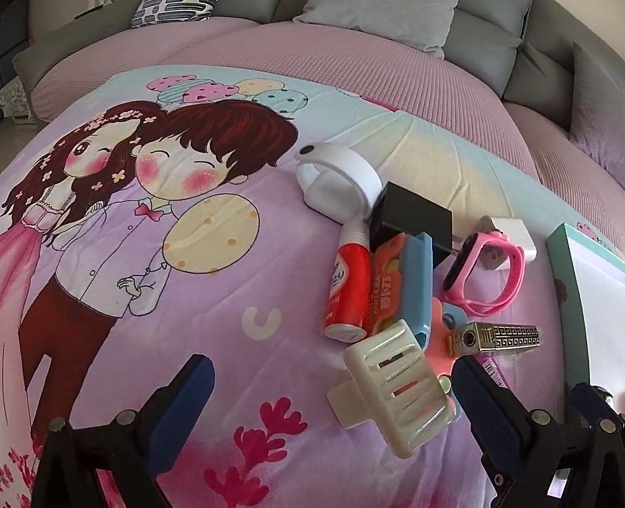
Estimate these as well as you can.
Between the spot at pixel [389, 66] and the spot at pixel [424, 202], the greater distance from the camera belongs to the spot at pixel [389, 66].
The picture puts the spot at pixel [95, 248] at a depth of 156mm.
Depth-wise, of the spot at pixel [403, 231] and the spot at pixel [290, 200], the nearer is the spot at pixel [403, 231].
